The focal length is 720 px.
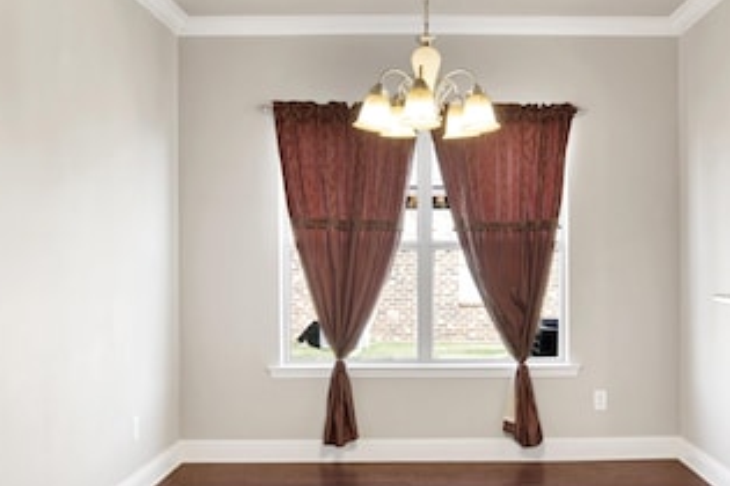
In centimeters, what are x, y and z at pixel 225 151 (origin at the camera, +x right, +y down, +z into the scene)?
(-85, -57, 448)

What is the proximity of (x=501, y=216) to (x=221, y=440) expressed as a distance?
221 centimetres

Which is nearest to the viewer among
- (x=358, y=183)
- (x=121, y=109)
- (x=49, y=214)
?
(x=49, y=214)

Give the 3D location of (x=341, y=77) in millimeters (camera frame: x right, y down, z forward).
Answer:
(-134, -1027, 4453)

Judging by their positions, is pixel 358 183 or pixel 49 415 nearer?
pixel 49 415

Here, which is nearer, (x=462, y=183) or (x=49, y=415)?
(x=49, y=415)

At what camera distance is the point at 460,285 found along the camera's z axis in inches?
178

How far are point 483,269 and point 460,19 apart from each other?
4.98ft

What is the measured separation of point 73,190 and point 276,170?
1.48m

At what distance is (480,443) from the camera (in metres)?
4.39

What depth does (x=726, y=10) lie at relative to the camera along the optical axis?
3646 millimetres

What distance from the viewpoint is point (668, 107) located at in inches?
170

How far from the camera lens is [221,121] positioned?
448 centimetres

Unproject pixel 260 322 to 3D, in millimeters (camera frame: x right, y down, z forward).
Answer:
(-635, 495, 4480)

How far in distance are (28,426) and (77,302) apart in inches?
23.7

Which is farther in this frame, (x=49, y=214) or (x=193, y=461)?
(x=193, y=461)

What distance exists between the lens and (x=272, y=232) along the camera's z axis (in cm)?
449

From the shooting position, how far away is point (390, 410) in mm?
4442

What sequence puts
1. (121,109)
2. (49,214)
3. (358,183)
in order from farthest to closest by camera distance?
(358,183) > (121,109) > (49,214)

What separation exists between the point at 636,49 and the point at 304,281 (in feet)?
8.26

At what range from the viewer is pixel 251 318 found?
4484 mm

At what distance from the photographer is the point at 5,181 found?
272 centimetres

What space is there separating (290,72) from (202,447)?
2378 millimetres
